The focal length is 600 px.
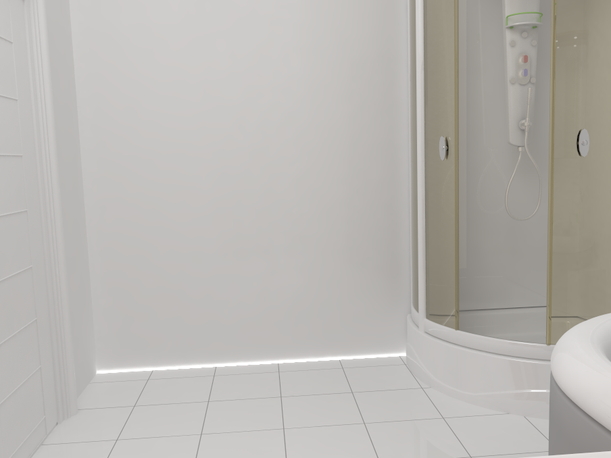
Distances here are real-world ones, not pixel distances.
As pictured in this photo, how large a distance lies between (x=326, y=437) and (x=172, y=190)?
1484mm

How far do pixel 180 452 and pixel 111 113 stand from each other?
1702 millimetres

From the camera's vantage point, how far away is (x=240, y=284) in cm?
319

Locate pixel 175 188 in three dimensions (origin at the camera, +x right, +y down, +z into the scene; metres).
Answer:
(-0.67, -0.21, 3.11)

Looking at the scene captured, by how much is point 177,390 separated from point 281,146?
52.1 inches

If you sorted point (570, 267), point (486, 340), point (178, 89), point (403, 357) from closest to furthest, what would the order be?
1. point (570, 267)
2. point (486, 340)
3. point (178, 89)
4. point (403, 357)

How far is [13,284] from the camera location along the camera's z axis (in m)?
2.18

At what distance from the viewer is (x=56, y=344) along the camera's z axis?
8.38ft

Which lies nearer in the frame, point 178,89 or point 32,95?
point 32,95

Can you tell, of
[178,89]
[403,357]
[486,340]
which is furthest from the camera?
[403,357]

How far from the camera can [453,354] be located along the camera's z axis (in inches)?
106

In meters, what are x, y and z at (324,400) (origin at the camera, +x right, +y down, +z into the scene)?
(0.09, 0.78, 2.71)

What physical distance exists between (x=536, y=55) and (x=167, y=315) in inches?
90.6

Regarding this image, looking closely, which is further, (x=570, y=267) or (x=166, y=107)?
(x=166, y=107)

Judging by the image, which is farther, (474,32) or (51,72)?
(474,32)

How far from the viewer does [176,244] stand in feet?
10.3

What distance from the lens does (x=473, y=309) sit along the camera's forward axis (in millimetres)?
3275

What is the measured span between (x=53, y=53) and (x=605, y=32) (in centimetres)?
232

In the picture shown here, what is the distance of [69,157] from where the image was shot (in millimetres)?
2870

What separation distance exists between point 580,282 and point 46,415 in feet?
7.26

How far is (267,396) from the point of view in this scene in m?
2.78

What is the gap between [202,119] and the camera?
308 cm

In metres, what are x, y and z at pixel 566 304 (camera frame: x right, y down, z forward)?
(1.05, 0.31, 2.40)
